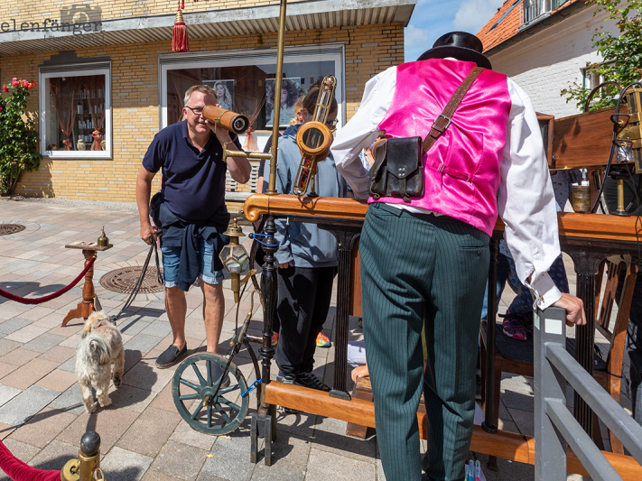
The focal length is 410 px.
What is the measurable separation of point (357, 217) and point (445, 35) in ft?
2.72

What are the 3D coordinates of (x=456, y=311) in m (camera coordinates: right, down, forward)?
(0.49, 0.26, 1.48)

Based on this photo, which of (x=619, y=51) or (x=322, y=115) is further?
(x=619, y=51)

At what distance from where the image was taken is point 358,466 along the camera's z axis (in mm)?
2198

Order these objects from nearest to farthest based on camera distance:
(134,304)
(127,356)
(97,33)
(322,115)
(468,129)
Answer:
(468,129) < (322,115) < (127,356) < (134,304) < (97,33)

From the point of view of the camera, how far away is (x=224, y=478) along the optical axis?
2.07 meters

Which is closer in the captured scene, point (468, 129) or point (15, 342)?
point (468, 129)

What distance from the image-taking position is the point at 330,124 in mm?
2605

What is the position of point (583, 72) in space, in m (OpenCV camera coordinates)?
(6.28, -4.01, 9.79)

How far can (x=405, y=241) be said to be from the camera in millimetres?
1458

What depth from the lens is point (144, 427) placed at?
2457 mm

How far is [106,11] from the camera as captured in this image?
9867mm

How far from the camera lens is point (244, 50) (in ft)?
31.0

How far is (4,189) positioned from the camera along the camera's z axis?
1113 cm

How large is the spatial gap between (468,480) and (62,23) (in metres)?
12.4

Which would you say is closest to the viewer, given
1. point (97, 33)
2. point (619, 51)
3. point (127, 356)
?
point (127, 356)

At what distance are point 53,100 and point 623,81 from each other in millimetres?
12724

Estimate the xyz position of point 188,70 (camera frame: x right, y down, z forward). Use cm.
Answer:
(-319, -409, 1004)

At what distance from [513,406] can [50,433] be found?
2.88 m

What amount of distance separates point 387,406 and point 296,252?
127 centimetres

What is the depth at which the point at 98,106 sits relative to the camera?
10903mm

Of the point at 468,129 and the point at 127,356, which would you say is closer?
the point at 468,129

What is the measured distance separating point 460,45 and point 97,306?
3.44 meters
